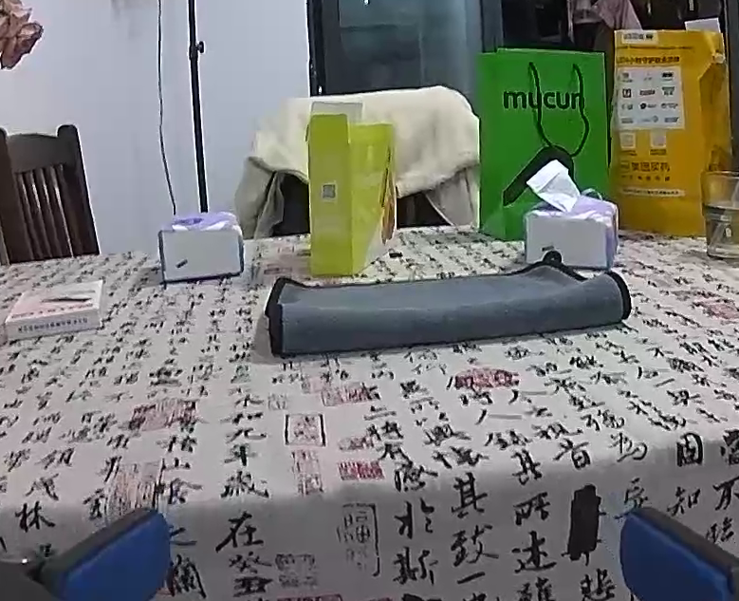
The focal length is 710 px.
Find any grey soft towel. Give the pixel, then the depth in millimetres. Answer in JSON.

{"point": [447, 313], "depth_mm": 547}

Point to a flat white box. Answer in JSON.

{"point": [55, 308]}

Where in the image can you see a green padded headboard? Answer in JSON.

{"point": null}

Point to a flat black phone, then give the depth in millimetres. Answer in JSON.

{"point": null, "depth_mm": null}

Roughly how far is the point at [178, 360] from the worktop located at [494, 467] in the actual scene (millimetres)? Answer in JSON.

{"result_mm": 293}

